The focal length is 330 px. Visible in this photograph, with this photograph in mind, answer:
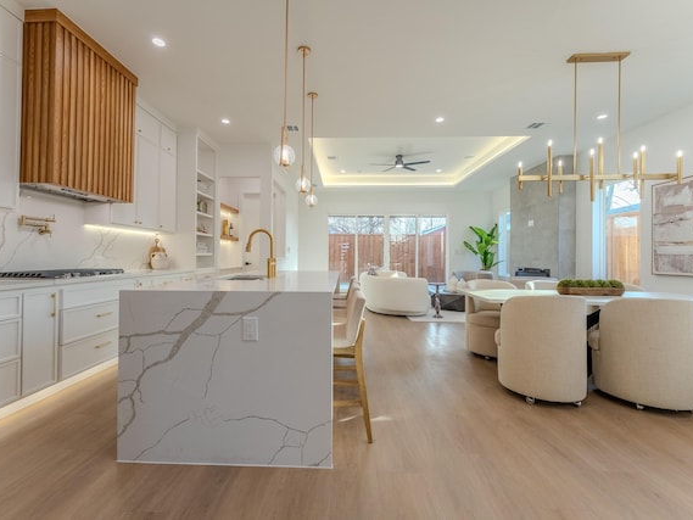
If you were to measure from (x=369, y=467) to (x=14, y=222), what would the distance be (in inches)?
127

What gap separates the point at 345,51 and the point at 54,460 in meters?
3.47

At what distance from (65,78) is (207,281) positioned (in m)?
2.08

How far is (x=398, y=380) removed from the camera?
2862 mm

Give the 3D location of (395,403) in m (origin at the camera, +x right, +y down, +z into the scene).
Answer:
(0.35, 1.04, 2.42)

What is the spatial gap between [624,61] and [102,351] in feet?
17.8

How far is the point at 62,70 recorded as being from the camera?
2.49 meters

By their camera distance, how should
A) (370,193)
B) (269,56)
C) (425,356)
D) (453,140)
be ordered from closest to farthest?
(269,56) < (425,356) < (453,140) < (370,193)

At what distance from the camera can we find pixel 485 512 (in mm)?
1418

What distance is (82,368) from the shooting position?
2674mm

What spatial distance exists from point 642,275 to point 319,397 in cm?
522

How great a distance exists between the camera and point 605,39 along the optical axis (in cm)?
280

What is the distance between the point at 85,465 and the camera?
1.65 meters

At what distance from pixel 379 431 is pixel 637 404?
1912 millimetres

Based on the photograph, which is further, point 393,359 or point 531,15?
point 393,359

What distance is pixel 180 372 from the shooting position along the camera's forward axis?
1.63 meters

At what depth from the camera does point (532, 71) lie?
326 centimetres

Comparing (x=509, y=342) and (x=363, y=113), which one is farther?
(x=363, y=113)

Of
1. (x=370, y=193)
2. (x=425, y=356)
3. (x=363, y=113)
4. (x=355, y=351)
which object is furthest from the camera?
(x=370, y=193)

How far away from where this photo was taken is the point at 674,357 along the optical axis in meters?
2.32

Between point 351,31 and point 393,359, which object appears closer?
point 351,31

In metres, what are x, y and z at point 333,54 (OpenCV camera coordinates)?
(-0.12, -1.83, 2.95)

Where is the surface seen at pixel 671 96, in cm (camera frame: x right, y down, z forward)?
(365, -184, 385)
